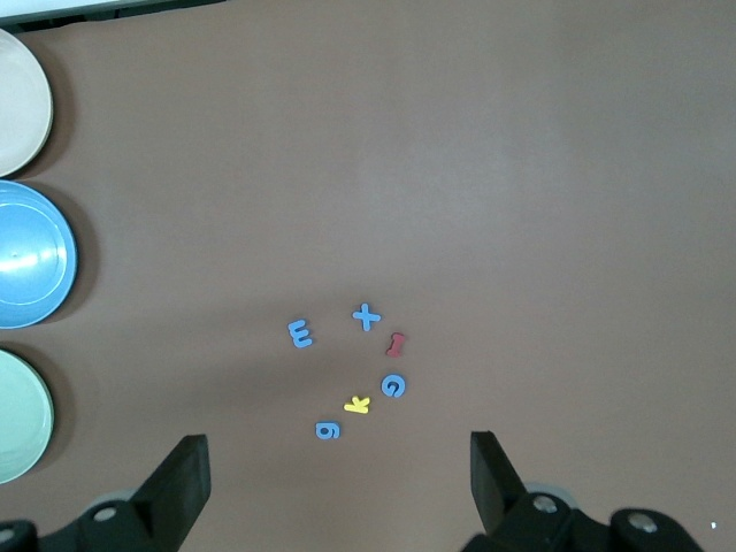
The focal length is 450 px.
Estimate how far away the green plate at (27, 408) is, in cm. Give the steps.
Physical span: about 15.1 cm
Edge pixels: (27, 363), (27, 470)
Apparent span = 470 - 363 = 107 px
Depth = focal length * physical span / apparent span = 450 * 15.1 / 107 = 63.5 cm
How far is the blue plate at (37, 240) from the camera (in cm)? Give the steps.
Physical span: about 17.2 cm
Edge pixels: (38, 193), (38, 321)
Apparent span = 321 - 193 = 128 px
Depth = focal length * physical span / apparent span = 450 * 17.2 / 128 = 60.5 cm
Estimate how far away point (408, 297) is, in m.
0.608
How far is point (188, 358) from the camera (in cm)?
62.1
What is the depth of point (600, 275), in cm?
60.1
